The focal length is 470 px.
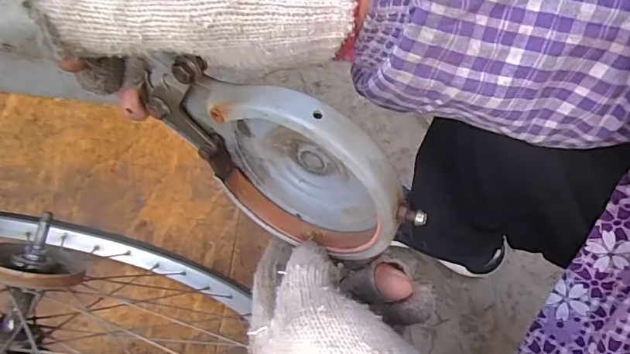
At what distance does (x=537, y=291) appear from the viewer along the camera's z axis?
2.441ft

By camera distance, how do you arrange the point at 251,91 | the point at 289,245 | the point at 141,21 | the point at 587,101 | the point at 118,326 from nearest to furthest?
the point at 141,21
the point at 251,91
the point at 587,101
the point at 289,245
the point at 118,326

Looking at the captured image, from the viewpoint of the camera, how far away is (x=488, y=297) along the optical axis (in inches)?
29.01

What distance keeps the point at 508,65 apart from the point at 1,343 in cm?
44.9

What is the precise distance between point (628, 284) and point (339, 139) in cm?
27.9

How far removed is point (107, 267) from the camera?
2.335 ft

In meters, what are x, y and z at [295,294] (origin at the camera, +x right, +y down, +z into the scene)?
(-0.009, 0.056, 0.225)

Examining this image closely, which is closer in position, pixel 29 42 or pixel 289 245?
pixel 289 245

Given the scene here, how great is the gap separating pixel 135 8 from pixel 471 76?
5.82 inches

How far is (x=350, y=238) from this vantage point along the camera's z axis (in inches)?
10.41

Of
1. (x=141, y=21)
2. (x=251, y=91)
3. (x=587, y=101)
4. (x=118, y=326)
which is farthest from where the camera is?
(x=118, y=326)

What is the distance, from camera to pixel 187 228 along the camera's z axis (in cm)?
74.1

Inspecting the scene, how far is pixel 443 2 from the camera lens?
198 mm

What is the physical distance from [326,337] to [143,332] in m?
0.558

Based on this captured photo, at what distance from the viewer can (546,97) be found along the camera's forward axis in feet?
0.797

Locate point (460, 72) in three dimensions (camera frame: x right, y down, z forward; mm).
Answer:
(67, -48, 218)

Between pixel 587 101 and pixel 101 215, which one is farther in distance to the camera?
pixel 101 215

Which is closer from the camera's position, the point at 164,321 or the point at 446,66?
the point at 446,66

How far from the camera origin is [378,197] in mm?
207

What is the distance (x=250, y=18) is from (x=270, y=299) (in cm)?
14.6

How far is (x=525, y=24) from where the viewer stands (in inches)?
8.44

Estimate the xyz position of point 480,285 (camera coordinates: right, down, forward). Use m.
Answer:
(0.260, 0.171, 0.743)

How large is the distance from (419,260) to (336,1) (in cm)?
61.3
